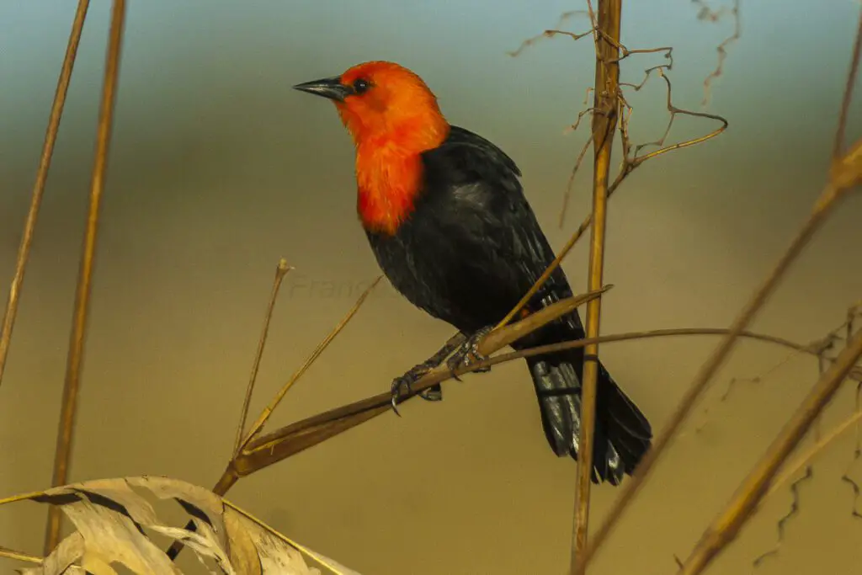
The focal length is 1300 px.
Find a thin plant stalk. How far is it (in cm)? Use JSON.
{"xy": [259, 351], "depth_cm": 38.7}
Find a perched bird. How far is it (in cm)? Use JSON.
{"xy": [470, 247], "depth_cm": 52.4}
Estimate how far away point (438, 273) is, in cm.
52.9
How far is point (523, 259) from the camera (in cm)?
52.2
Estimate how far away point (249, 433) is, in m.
0.384
